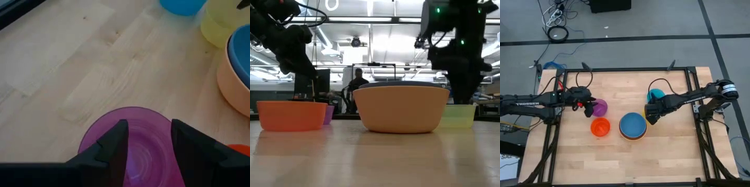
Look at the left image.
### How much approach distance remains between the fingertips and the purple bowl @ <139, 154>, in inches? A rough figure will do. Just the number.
3

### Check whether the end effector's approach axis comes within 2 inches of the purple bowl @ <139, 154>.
no

